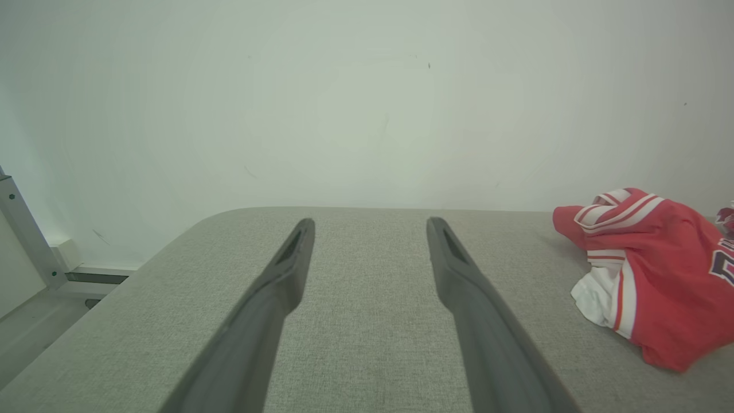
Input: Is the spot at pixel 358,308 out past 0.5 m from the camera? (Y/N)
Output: N
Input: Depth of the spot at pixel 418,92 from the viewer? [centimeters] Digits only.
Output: 58.2
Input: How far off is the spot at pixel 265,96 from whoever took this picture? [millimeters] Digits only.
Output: 591
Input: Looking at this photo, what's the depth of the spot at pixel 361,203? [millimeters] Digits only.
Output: 684
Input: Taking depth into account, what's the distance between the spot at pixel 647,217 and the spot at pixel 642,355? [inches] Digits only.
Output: 5.3
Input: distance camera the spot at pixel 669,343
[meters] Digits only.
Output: 0.210
